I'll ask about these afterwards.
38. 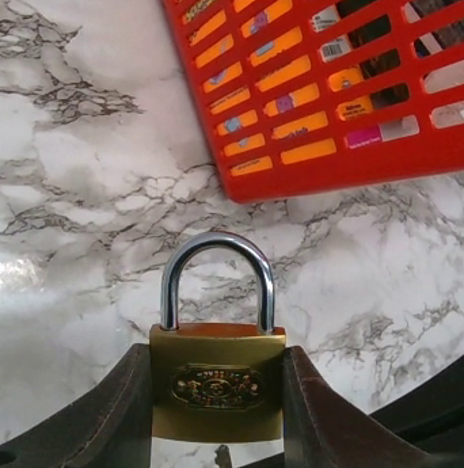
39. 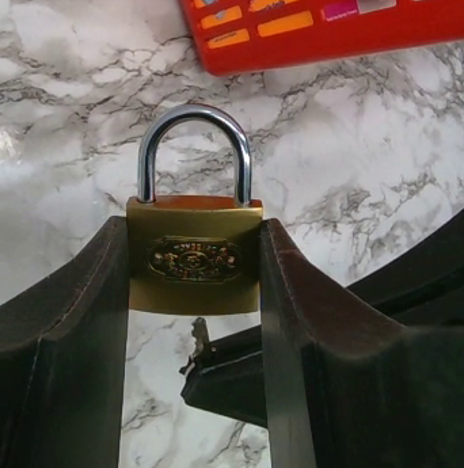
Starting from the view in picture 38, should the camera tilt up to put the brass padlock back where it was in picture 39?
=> no
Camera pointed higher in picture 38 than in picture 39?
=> yes
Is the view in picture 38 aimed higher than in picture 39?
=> yes
